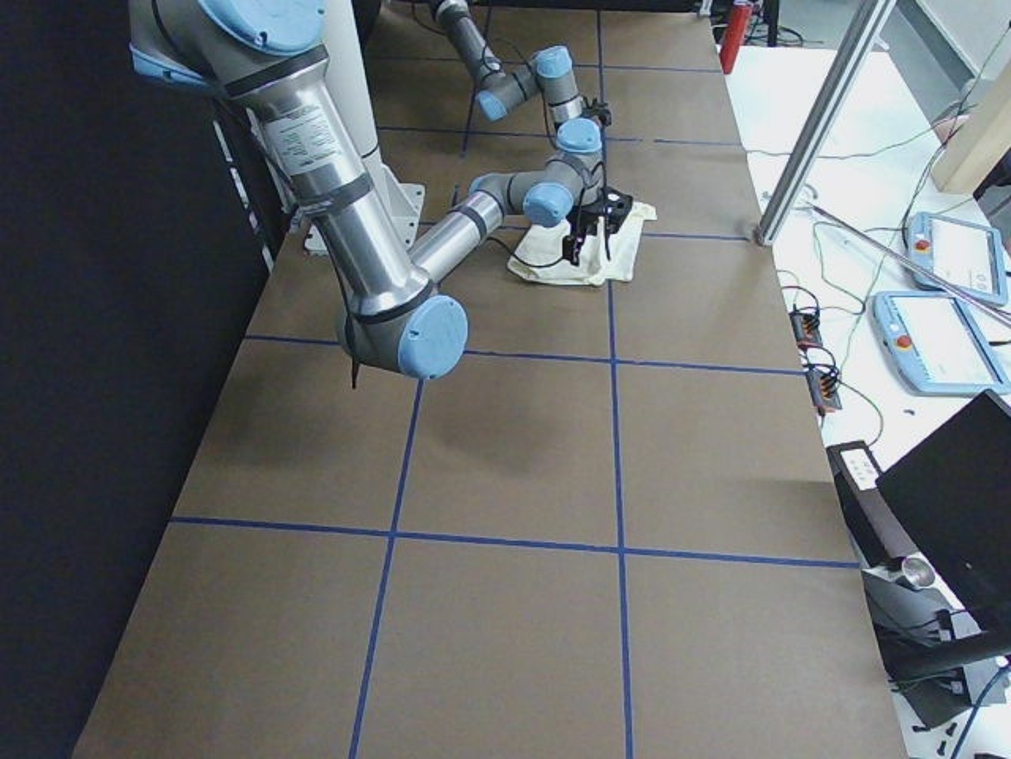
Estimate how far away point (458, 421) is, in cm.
115.1
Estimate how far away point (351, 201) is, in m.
0.68
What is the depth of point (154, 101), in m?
0.96
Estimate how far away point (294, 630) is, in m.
0.93
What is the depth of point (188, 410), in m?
1.16
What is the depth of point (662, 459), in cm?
110.4
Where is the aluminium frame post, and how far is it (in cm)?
(817, 119), 116.4 cm
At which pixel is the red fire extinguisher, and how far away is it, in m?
(738, 24), 1.964 m
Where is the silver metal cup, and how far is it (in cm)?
(917, 570), 106.6 cm
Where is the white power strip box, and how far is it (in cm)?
(863, 470), 113.1 cm
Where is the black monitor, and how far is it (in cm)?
(953, 490), 86.4 cm
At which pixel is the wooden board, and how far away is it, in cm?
(980, 141), 158.9 cm
